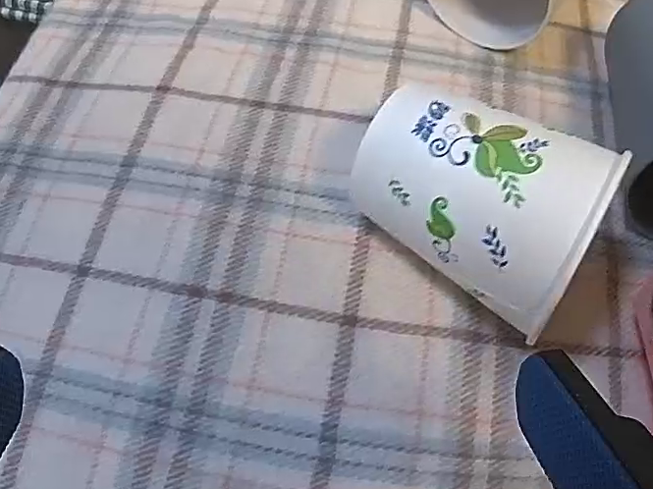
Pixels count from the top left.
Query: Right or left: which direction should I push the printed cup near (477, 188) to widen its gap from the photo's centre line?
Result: right
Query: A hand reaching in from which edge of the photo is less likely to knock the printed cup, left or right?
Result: left
